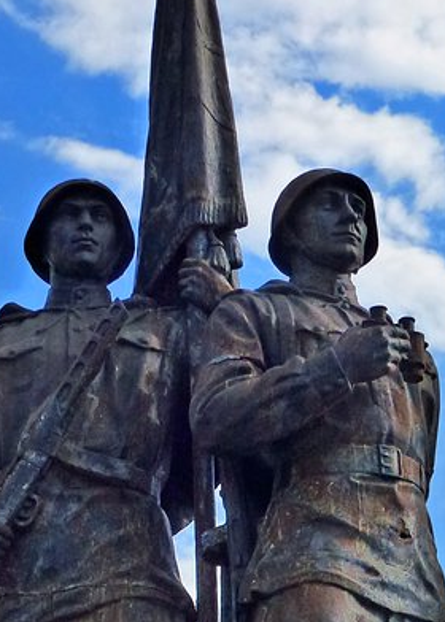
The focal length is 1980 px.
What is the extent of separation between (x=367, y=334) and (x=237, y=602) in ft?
4.21

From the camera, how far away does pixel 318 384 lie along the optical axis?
8.39m

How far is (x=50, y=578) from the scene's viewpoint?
8.63 meters

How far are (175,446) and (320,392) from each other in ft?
3.86

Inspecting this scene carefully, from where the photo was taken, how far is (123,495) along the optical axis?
8877 mm

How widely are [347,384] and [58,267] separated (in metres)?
2.01

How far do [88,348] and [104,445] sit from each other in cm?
52

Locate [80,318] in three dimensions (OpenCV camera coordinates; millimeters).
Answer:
(-685, 34, 9521)

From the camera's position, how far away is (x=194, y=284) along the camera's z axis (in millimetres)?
9550

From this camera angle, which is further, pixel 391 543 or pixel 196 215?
pixel 196 215

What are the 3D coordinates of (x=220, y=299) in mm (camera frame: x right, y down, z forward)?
(-11, -56, 9433)

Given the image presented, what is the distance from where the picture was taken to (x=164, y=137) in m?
10.4

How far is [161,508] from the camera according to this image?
9035 millimetres

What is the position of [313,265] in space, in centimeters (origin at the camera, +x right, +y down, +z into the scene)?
(43, -21, 941)

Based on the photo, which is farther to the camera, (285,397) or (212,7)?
(212,7)

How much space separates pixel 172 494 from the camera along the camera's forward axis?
9469 millimetres

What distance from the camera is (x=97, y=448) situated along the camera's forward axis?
8.97m

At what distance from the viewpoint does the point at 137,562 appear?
8.62 metres

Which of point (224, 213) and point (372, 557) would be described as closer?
point (372, 557)

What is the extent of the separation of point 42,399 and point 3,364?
31cm

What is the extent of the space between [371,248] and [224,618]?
6.78 feet
